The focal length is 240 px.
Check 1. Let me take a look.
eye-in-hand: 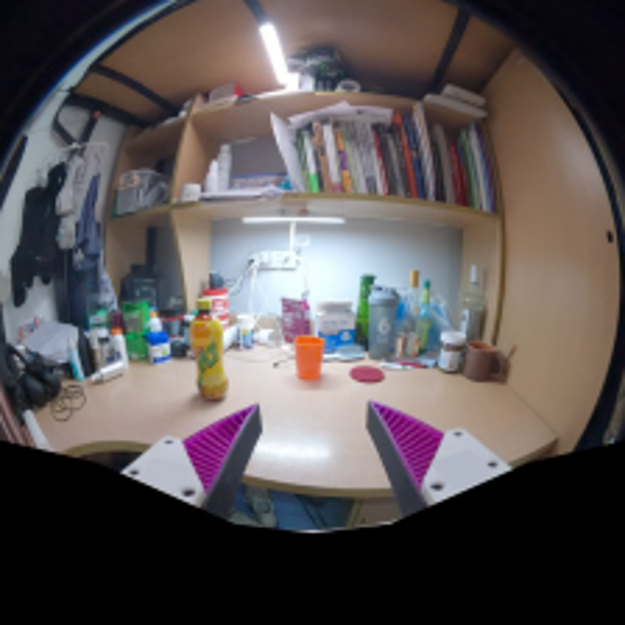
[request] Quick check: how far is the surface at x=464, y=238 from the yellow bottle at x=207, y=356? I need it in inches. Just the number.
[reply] 36.4
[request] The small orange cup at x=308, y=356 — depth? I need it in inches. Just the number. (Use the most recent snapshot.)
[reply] 22.3
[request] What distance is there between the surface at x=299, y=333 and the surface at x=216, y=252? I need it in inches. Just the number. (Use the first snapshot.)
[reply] 21.2
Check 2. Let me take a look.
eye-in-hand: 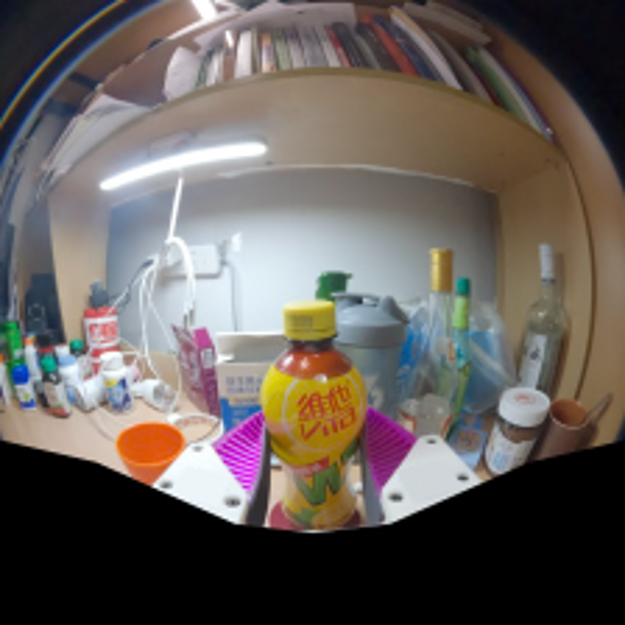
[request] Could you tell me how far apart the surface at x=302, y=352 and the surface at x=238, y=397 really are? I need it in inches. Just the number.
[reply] 10.0
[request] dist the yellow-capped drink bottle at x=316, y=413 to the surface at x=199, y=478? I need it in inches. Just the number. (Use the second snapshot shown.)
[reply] 2.2
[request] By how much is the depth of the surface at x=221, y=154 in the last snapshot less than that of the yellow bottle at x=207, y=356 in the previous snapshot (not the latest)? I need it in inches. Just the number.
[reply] 6.9
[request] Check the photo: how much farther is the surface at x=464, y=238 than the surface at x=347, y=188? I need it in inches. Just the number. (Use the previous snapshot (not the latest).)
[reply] 7.0
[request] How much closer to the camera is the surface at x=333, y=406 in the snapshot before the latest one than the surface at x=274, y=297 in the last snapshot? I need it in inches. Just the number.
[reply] 4.0
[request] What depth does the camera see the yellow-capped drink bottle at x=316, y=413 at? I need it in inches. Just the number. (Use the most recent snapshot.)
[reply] 3.7
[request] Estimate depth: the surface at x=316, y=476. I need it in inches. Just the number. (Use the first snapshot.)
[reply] 11.3
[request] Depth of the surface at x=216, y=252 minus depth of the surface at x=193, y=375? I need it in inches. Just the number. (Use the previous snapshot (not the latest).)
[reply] 17.3
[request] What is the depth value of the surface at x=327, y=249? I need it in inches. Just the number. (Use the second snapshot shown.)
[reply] 22.3
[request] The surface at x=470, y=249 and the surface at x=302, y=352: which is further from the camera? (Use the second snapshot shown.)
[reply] surface at x=470, y=249
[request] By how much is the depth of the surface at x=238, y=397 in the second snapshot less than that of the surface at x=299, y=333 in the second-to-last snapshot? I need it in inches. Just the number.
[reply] 19.8
